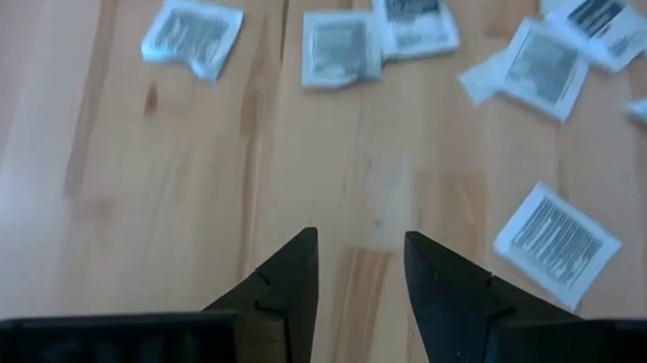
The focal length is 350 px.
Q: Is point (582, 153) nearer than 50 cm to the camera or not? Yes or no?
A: yes
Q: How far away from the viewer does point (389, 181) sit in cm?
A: around 21.1 cm
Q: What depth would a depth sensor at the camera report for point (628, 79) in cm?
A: around 21.2 cm
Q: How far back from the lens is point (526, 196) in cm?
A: around 20.3 cm
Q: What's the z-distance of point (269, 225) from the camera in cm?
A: around 21.1 cm
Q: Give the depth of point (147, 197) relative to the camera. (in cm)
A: around 21.9 cm
